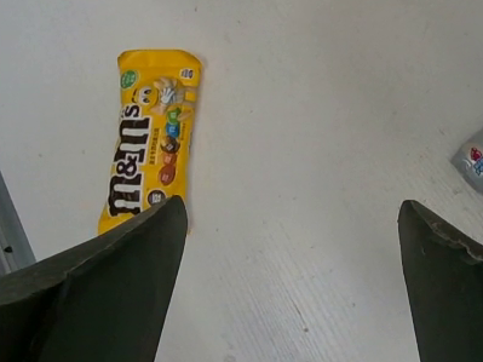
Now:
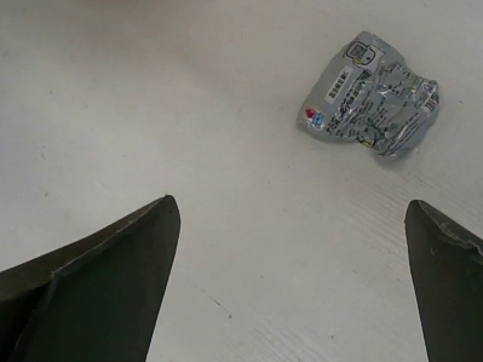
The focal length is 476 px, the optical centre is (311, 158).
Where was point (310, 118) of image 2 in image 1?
[474, 160]
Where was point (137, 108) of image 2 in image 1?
[282, 64]
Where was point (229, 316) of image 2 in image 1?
[305, 329]
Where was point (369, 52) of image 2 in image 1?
out of view
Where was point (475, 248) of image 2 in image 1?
on the gripper
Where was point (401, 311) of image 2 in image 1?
out of view
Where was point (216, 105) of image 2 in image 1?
[369, 97]
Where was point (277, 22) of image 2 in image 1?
[473, 29]
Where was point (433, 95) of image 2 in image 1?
out of view
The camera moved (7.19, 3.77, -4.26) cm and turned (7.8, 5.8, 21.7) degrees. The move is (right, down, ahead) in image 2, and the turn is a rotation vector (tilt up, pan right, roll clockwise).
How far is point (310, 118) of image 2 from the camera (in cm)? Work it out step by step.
In image 1: (474, 160)
Lens distortion: small
With the camera's turn undone = (474, 160) rotated by (-7.8, -5.8, -21.7) degrees = (425, 173)
Disparity in x = 425 − 310 = 115 px
Pixels from centre = 425 − 311 = 114 px
Depth = (focal length × move right − pixels from centre × move ahead) ÷ disparity = (476 × 7.19 − 114 × (-4.26)) ÷ 115 = (3422.44 − (-485.64)) ÷ 115 = 3908.08 ÷ 115 = 34.0 cm
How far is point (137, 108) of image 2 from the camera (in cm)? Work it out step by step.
In image 1: (282, 64)
Lens distortion: small
With the camera's turn undone = (282, 64) rotated by (-7.8, -5.8, -21.7) degrees = (214, 154)
Disparity in x = 214 − 137 = 77 px
Pixels from centre = 214 − 311 = -97 px
Depth = (focal length × move right − pixels from centre × move ahead) ÷ disparity = (476 × 7.19 − (-97) × (-4.26)) ÷ 77 = (3422.44 − 413.22) ÷ 77 = 3009.22 ÷ 77 = 39.1 cm
